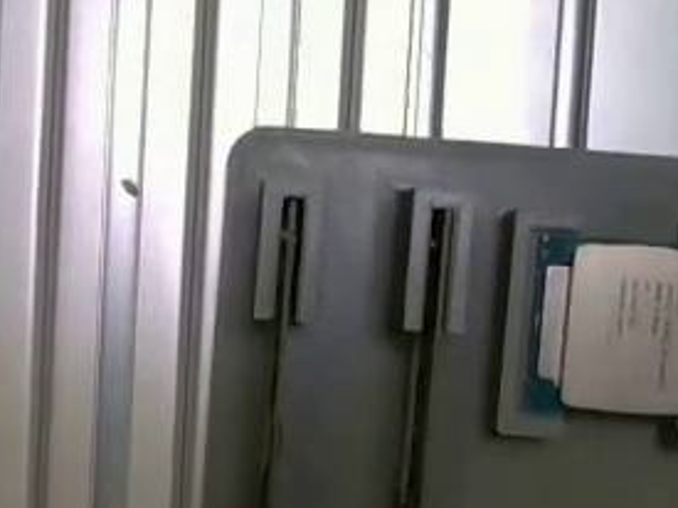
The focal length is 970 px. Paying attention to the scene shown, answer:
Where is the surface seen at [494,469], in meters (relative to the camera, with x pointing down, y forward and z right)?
(0.058, 0.263, 0.041)

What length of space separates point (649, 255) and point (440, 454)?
0.073 meters

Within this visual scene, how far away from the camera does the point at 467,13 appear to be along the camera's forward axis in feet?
0.898

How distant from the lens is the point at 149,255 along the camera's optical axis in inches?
10.35

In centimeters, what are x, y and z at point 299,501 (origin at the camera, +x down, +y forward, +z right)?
(6.6, 25.7, -1.1)

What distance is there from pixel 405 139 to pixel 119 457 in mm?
116

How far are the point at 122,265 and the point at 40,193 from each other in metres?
0.030

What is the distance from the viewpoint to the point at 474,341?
263 mm

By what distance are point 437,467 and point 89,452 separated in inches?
3.72

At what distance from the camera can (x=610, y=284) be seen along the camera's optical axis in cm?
25.4

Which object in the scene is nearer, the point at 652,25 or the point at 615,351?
the point at 615,351

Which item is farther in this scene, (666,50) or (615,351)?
(666,50)

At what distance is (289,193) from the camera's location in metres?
0.237

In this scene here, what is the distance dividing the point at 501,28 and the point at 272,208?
0.086 metres

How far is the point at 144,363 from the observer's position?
0.859 ft

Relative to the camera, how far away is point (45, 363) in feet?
0.853

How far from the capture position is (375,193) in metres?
0.261

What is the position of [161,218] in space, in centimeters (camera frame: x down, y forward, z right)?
(-1.0, 26.4, -4.9)

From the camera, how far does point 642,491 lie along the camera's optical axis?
0.878ft

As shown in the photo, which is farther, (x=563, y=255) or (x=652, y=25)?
(x=652, y=25)

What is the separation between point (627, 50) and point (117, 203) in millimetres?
145
